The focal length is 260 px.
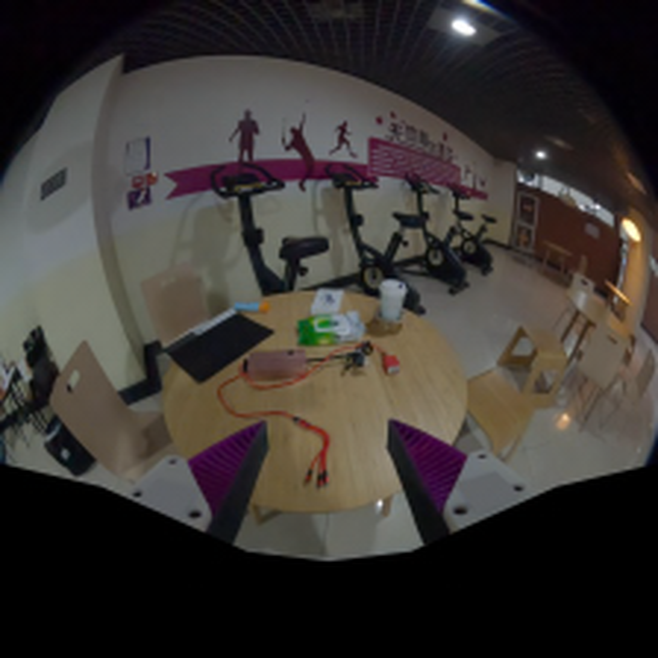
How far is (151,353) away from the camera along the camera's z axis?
1.806m

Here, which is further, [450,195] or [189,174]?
[450,195]

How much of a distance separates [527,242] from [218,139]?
25.598 feet

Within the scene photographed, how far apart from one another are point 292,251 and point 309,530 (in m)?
1.414

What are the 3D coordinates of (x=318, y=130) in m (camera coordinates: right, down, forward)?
(-0.106, -1.966, 1.994)

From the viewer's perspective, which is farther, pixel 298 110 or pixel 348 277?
pixel 348 277

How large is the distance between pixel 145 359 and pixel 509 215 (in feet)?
28.055

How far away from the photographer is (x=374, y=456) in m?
0.475

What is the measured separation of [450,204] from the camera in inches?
161.40

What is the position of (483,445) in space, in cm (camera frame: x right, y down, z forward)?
(91.7, 69.8, 120.9)

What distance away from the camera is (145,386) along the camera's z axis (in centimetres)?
153.1

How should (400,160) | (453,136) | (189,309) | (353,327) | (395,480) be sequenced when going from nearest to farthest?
(395,480) → (353,327) → (189,309) → (400,160) → (453,136)

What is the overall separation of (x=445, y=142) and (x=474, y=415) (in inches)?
178.27

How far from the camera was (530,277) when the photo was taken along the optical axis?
4065mm

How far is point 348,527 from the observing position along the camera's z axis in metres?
0.948

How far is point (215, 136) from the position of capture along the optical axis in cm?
147.2

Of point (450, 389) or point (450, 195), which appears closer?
point (450, 389)

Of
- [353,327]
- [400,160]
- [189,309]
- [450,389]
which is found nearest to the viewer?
[450,389]

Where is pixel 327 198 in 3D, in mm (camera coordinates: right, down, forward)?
(-20, -1373, 2480)

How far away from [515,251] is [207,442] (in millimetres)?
8446

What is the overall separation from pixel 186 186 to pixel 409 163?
9.678 feet

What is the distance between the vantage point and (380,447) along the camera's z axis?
49.2 cm

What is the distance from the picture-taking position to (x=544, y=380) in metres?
1.660
